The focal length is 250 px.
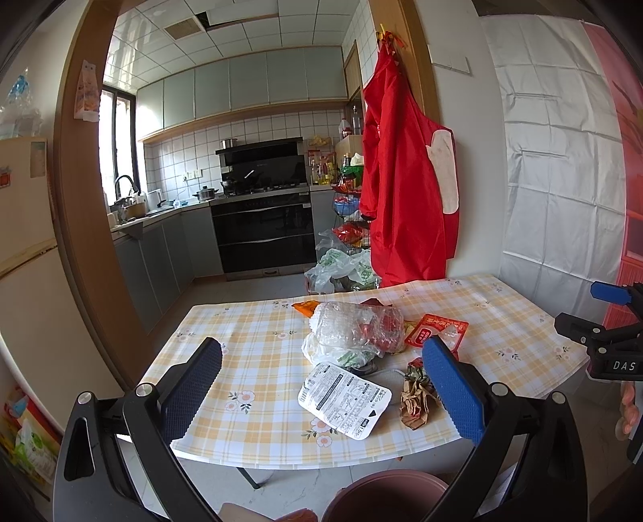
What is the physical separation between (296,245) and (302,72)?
5.707 feet

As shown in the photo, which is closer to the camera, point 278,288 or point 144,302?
point 144,302

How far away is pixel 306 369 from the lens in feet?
1.74

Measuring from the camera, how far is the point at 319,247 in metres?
1.79

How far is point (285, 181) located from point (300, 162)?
0.26 m

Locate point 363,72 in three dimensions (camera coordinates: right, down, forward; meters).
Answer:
(0.313, -1.396, 1.350)

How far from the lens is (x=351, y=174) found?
1518mm

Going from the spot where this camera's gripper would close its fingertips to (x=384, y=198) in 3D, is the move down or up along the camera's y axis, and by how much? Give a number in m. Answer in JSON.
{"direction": "up", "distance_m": 0.257}

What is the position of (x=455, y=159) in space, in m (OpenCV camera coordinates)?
(0.435, -0.347, 0.657)

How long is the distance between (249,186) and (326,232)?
38.90 inches

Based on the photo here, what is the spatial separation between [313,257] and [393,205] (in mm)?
1564

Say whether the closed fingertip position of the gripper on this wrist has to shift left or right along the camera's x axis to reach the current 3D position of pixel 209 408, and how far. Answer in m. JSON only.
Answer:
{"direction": "left", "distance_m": 0.232}

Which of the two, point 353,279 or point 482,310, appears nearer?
point 482,310

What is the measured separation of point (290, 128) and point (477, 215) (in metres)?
2.21

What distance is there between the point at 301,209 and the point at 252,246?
0.56 metres

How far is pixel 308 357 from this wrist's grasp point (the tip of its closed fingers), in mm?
439

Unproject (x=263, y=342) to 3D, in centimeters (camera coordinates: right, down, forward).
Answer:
(-15.2, 20.3, 63.8)

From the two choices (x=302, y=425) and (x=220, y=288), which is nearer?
(x=302, y=425)

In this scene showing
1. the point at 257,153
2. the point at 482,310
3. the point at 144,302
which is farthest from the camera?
the point at 257,153

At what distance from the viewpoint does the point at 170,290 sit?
5.687 feet

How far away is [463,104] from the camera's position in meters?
0.64

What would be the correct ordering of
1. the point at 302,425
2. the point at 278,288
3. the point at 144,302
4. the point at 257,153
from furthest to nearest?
the point at 257,153, the point at 278,288, the point at 144,302, the point at 302,425

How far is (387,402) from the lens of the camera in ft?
1.21

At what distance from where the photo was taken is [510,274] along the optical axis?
0.84 meters

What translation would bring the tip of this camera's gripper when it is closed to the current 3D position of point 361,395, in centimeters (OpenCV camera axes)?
(7.5, 19.7, 27.2)

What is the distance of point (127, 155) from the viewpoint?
6.280 ft

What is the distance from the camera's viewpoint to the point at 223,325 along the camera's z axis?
730mm
